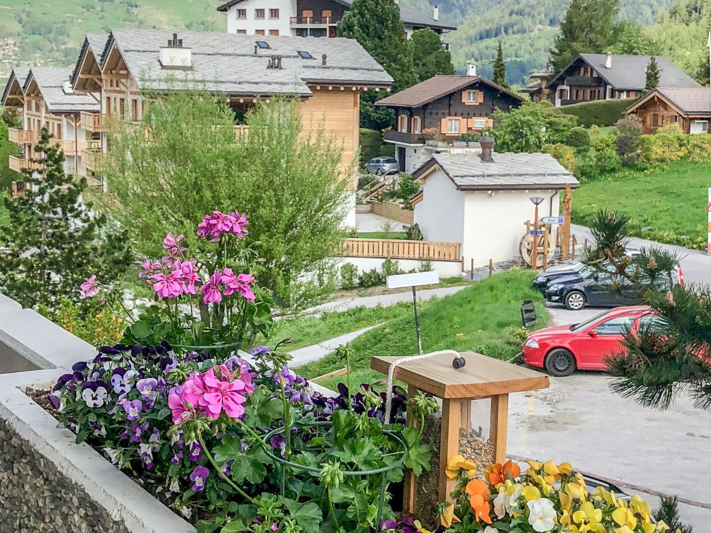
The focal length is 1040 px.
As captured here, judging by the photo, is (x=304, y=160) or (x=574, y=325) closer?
(x=574, y=325)

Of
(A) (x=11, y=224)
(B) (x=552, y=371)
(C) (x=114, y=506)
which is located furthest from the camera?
(A) (x=11, y=224)

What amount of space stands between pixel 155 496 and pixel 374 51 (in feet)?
146

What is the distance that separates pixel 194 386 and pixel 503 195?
22.8 m

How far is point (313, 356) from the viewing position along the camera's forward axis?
59.0ft

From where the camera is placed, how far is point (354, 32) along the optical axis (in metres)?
44.6

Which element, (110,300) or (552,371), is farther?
(552,371)

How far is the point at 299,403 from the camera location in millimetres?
1526

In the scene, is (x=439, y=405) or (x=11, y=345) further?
(x=11, y=345)

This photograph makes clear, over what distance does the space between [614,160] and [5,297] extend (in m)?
32.5

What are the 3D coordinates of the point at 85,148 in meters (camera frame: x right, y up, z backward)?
(-7.75, 3.41, -30.09)

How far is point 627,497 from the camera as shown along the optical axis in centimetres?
169

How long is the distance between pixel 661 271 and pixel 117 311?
1.65 metres

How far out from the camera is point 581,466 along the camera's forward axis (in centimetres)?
1032

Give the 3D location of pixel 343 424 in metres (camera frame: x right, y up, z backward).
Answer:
(-0.02, -0.21, -1.37)

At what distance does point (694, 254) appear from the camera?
27.8m

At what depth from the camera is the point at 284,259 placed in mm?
18473

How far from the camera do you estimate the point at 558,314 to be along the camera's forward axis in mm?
18994

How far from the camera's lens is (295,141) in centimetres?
1968

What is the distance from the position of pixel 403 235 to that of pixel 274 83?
528cm

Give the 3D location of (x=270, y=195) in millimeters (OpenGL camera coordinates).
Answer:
(-1497, 1251, -18279)

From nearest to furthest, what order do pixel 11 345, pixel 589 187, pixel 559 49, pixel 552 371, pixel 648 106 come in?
pixel 11 345 < pixel 552 371 < pixel 589 187 < pixel 648 106 < pixel 559 49

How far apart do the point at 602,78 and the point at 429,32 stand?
8.06m
